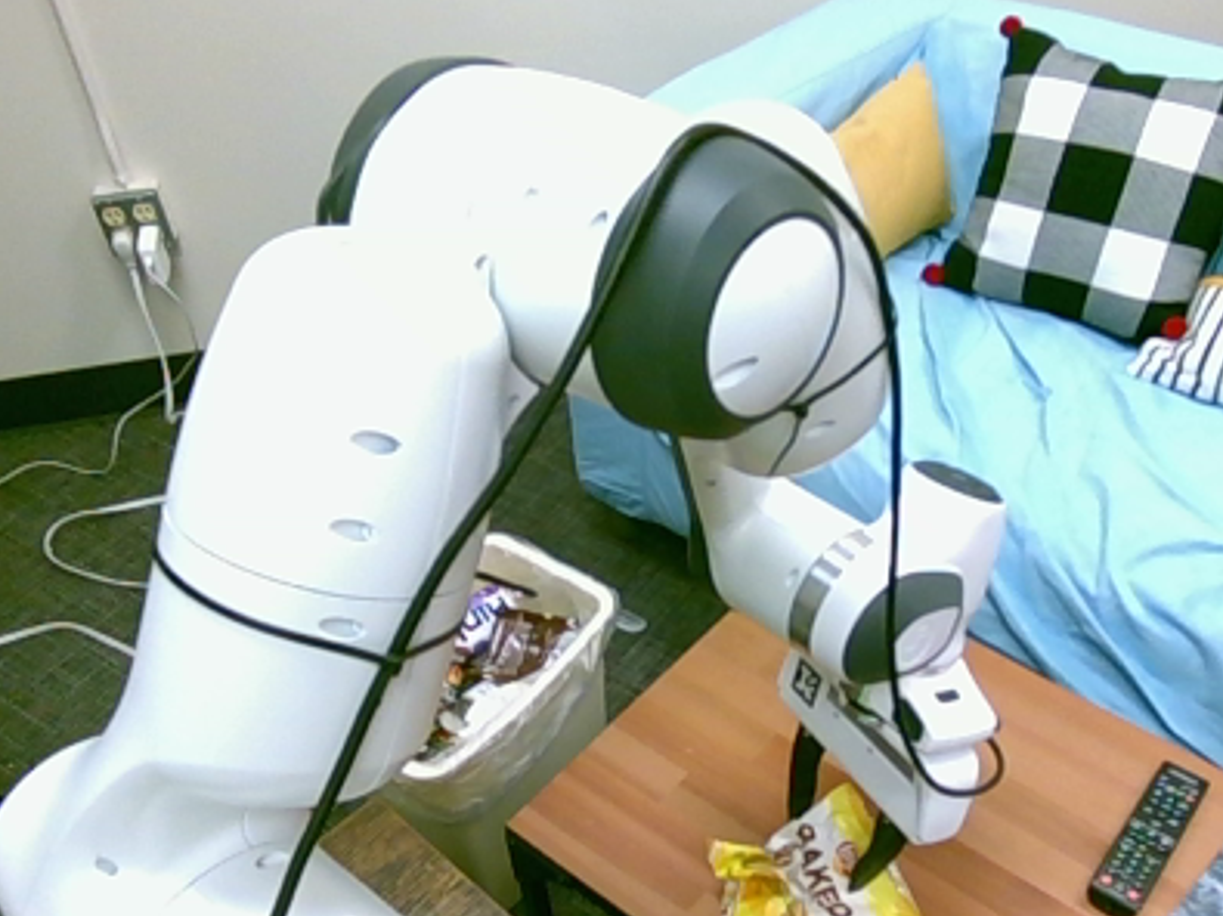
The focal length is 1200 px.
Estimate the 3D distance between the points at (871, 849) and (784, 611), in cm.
24.9
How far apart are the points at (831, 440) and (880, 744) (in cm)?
37.3
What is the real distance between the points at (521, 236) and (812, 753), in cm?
64.5
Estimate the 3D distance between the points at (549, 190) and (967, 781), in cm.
57.8
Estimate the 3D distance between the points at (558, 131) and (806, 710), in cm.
63.0
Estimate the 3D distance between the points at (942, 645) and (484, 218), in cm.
47.6
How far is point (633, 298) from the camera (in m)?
0.39
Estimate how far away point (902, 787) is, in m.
0.88
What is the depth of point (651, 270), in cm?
38.2
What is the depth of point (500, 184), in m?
0.42
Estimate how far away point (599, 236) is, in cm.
39.4
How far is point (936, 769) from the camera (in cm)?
84.3
